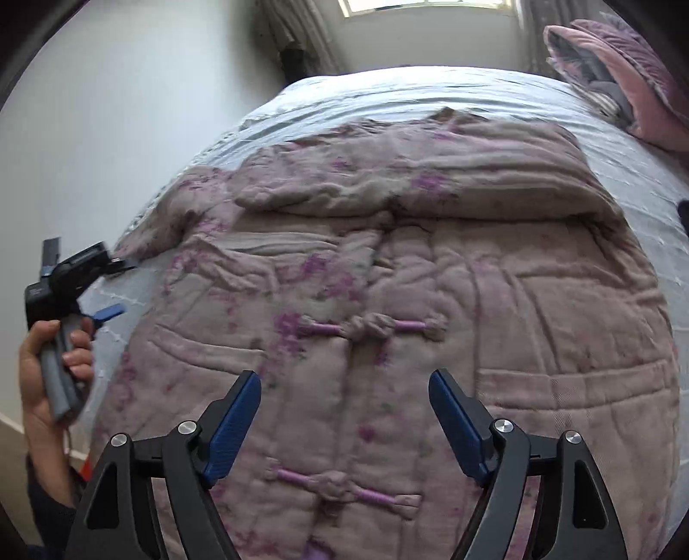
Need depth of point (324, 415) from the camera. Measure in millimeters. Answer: Point (324, 415) appears at a camera distance of 159 millimetres.
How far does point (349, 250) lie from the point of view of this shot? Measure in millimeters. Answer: The camera sees point (349, 250) at a depth of 232 millimetres.
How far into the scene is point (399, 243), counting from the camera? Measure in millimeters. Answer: The z-distance from the camera to point (399, 243) is 228 millimetres.
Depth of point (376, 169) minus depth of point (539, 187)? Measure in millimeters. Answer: Point (376, 169) is farther from the camera than point (539, 187) by 96 millimetres.
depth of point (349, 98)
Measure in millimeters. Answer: Measured from the camera, point (349, 98) is 672 millimetres away.
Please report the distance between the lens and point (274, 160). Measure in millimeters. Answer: From the lens, point (274, 160) is about 342 millimetres away.
